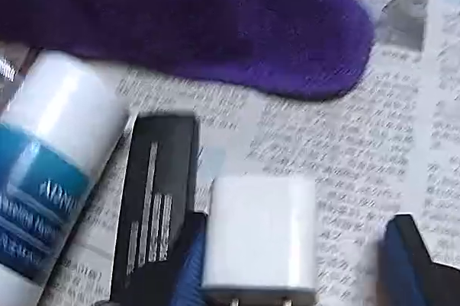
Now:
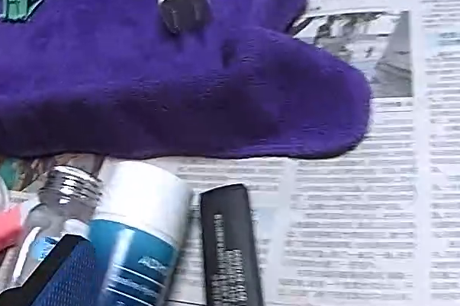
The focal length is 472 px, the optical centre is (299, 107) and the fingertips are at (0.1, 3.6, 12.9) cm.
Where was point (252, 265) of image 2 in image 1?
[183, 218]
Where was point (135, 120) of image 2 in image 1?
[81, 13]
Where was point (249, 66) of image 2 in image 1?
out of view
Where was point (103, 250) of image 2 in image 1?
[0, 164]
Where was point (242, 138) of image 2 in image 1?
[206, 58]
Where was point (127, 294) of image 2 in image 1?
[16, 225]
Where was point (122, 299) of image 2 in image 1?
[9, 231]
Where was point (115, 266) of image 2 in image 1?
[10, 188]
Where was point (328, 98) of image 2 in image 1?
[319, 29]
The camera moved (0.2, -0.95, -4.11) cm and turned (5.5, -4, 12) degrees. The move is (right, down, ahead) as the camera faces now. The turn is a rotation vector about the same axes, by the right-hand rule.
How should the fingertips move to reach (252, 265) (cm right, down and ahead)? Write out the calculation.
Same point in image 1: (183, 218)
Lens distortion: too large to triangulate
Depth ≈ 16.2 cm
Right of the camera ≈ -1.7 cm
Down from the camera ≈ 5.7 cm
Offset = (right, down, depth) - fingertips = (-1.7, 5.7, 16.2) - (0.1, 3.6, 12.9) = (-1.8, 2.1, 3.3) cm
Between the fingers? no
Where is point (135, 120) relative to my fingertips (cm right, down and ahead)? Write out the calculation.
Same point in image 1: (81, 13)
Lens distortion: too large to triangulate
Depth ≈ 20.1 cm
Right of the camera ≈ -7.3 cm
Down from the camera ≈ 0.6 cm
Offset = (right, down, depth) - fingertips = (-7.3, 0.6, 20.1) - (0.1, 3.6, 12.9) = (-7.4, -3.0, 7.2) cm
Between the fingers? no
